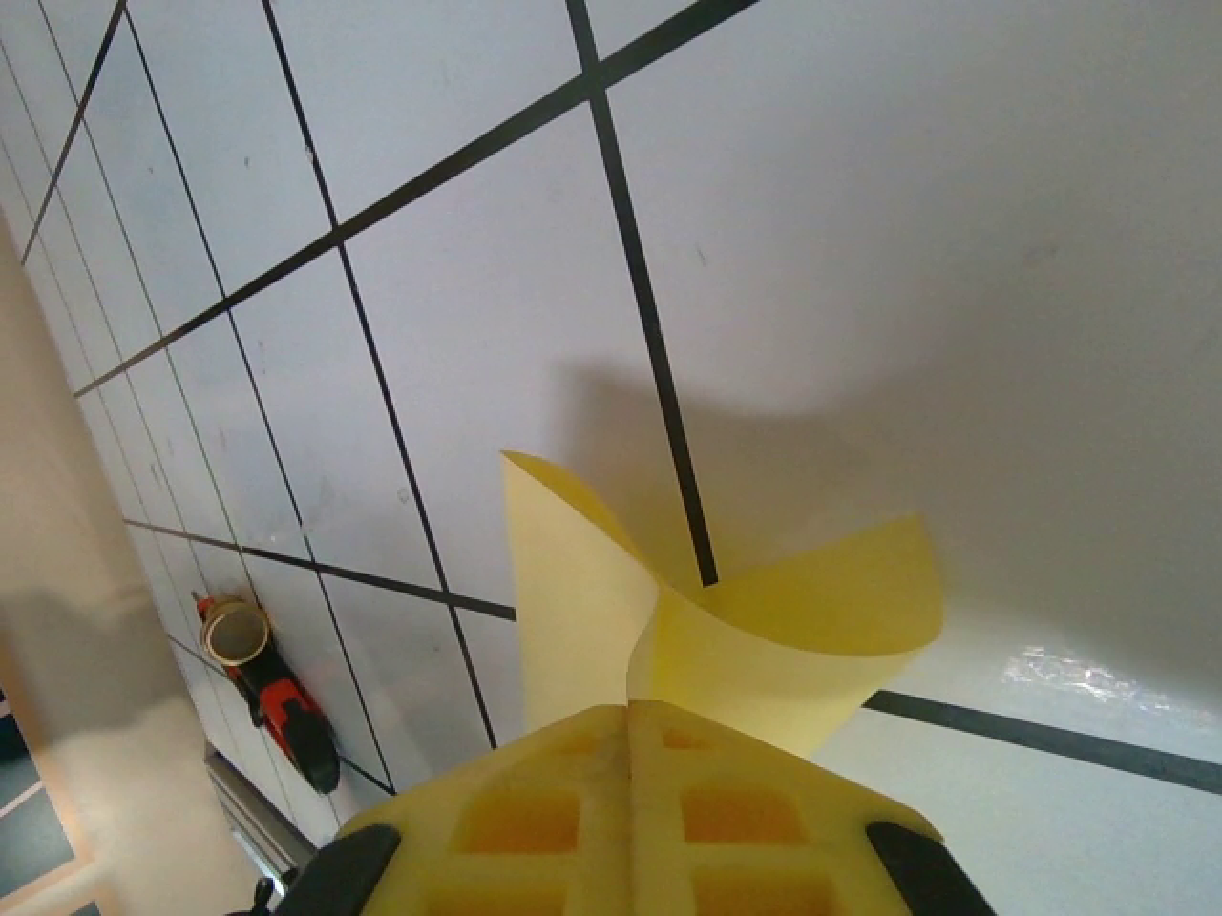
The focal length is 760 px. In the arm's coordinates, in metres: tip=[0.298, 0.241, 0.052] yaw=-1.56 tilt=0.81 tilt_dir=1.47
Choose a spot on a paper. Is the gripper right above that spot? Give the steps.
Paper: at (802, 630)
Spot straight below the gripper: (761, 649)
Offset right in the picture ≈ 0.003 m
Offset up in the picture ≈ 0.001 m
Picture right, in the arm's axes = (cos(yaw), sin(yaw)) = (cos(-1.56), sin(-1.56)) = (0.011, -1.000)
Picture up, in the arm's axes = (-sin(yaw), cos(yaw)) = (1.000, 0.011)
Move = offset right · picture right + offset up · picture up = 0.003 · (0.011, -1.000) + 0.001 · (1.000, 0.011) = (0.001, -0.003) m
Target = tip + move = (0.298, 0.241) + (0.001, -0.003) = (0.299, 0.238) m
Length of the move = √(0.001² + (-0.003)²) = 0.003 m
Lined up (within 0.02 m)? 0.003 < 0.02, so yes
